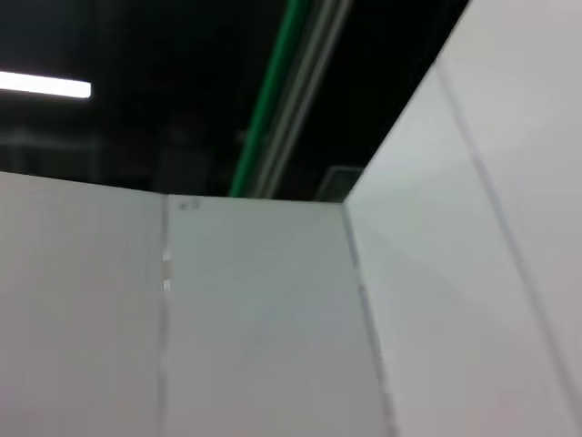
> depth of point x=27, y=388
80.2 centimetres
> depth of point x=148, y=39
240.9 centimetres
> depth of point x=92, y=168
276.5 centimetres
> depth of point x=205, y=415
87.4 centimetres
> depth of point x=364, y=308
107.3 centimetres
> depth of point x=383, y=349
102.1 centimetres
